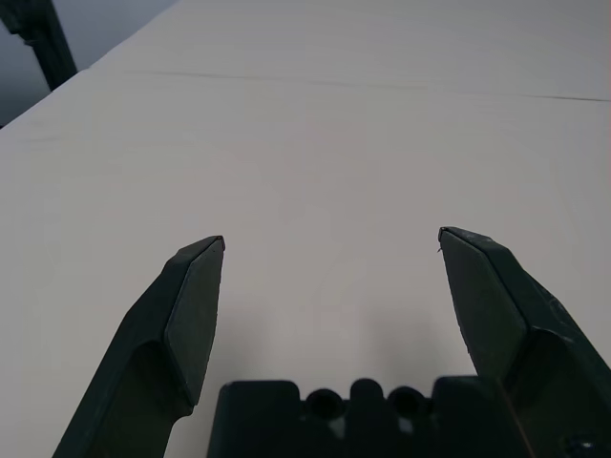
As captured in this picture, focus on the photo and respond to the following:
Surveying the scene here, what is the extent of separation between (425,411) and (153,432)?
5.5 centimetres

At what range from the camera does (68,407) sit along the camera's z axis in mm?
134

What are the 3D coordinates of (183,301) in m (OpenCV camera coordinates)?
(-0.029, 0.017, 0.088)

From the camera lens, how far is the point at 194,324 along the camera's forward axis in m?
0.094

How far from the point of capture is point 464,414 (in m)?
0.060

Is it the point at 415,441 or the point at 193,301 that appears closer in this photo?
the point at 415,441

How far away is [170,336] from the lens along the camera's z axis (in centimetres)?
7.9

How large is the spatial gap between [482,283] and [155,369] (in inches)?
3.11

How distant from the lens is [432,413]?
6.1 centimetres

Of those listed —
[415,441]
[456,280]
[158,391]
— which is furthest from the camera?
[456,280]

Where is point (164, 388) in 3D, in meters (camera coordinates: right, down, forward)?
(-0.031, 0.035, 0.082)

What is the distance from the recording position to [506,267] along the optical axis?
0.293ft

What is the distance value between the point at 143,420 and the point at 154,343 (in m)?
0.015

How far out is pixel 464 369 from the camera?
15.8cm

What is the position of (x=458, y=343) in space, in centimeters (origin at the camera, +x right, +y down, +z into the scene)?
(6.8, 5.1, 16.8)

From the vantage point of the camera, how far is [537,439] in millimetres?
73

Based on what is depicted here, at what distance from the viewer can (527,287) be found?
83 mm

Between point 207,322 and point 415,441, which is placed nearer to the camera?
point 415,441

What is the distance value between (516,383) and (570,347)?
0.017 metres

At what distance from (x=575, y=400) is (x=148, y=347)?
8.0cm

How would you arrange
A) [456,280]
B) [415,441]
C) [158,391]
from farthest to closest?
[456,280]
[158,391]
[415,441]

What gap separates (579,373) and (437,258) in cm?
14.5

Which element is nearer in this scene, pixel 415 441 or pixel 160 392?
pixel 415 441
